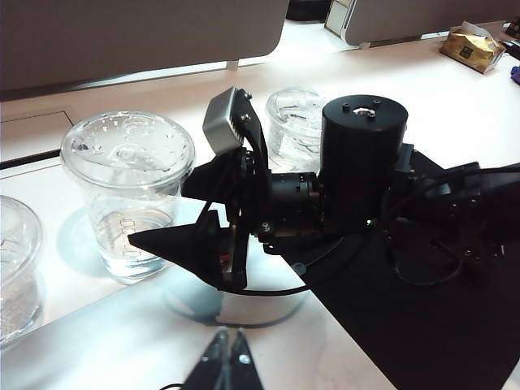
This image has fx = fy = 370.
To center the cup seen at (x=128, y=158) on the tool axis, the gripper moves 9.7 cm left and 3.2 cm down.
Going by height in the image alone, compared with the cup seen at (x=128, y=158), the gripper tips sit lower.
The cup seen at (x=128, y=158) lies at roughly 28.0 cm from the camera.
